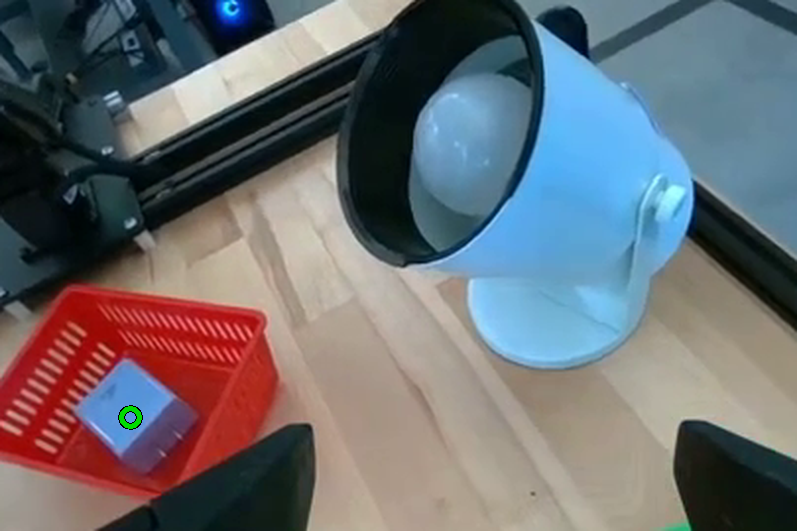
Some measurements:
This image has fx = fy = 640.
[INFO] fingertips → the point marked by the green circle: 32.2 centimetres
